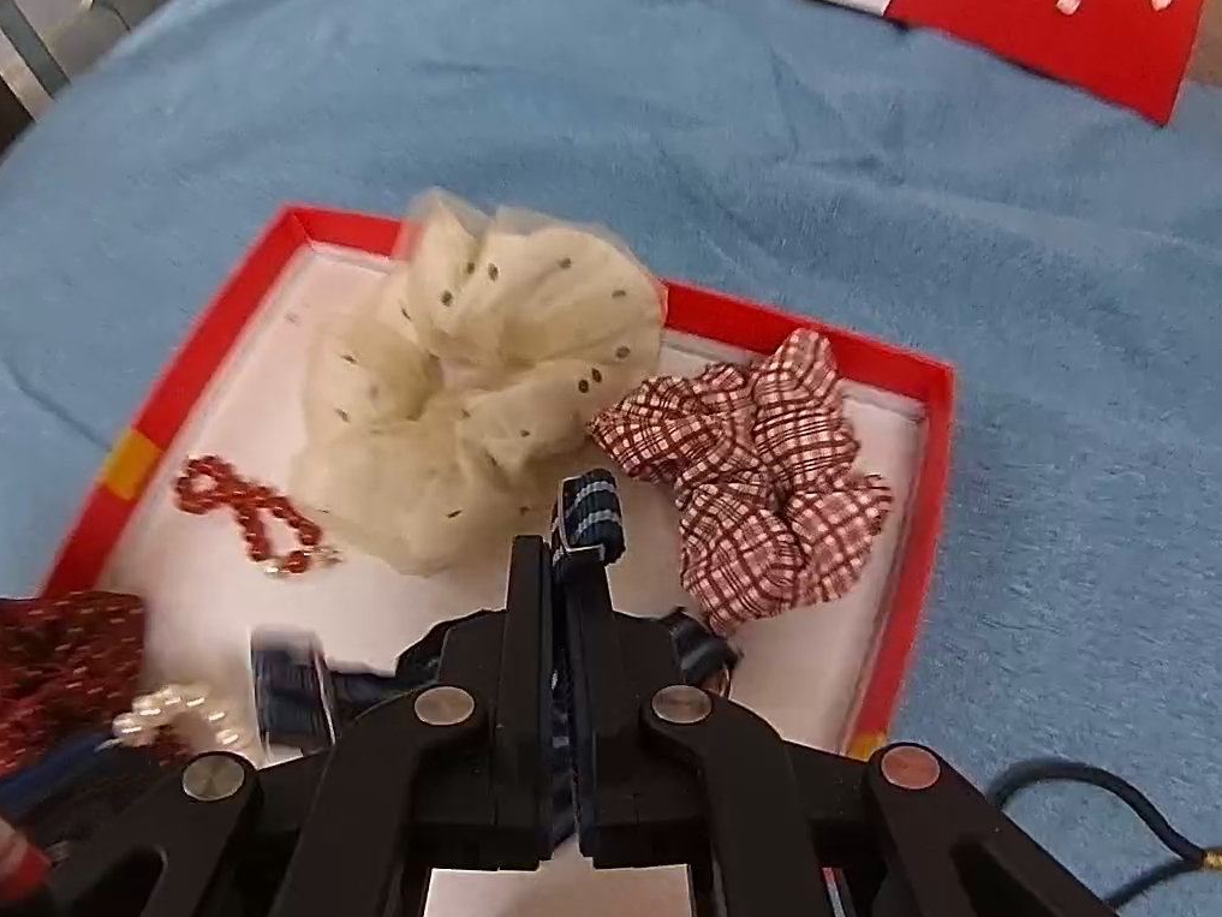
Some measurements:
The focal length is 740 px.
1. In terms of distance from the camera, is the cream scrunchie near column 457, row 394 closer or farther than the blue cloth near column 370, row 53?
closer
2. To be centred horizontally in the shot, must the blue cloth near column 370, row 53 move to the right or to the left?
right
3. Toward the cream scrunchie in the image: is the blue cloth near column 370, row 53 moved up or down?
down
